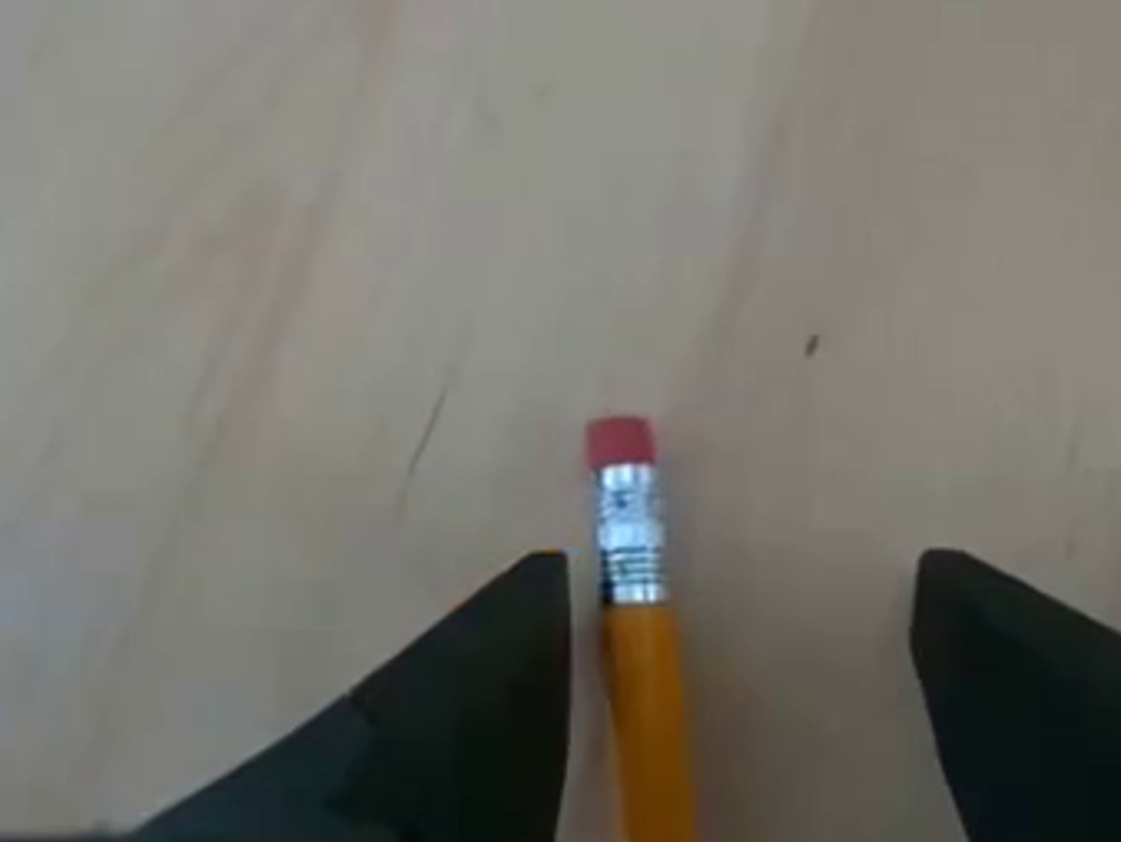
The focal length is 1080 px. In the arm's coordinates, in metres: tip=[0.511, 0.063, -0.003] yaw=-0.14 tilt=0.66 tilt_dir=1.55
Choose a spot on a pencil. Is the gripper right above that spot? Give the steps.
Pencil: at (645, 681)
Going straight down, the gripper lands at: (766, 607)
Error right in the picture ≈ -0.012 m
Error up in the picture ≈ -0.008 m
Picture right, in the arm's axes = (cos(yaw), sin(yaw)) = (cos(-0.14), sin(-0.14)) = (0.990, -0.140)
Picture up, in the arm's axes = (-sin(yaw), cos(yaw)) = (0.140, 0.990)
Move = error right × picture right + error up × picture up = -0.012 × (0.990, -0.140) + (-0.008) × (0.140, 0.990) = (-0.013, -0.006) m
New position = tip + move = (0.511, 0.063) + (-0.013, -0.006) = (0.498, 0.057) m
Distance to move = √((-0.013)² + (-0.006)²) = 0.014 m
Lined up (within 0.02 m)? 0.014 < 0.02, so yes
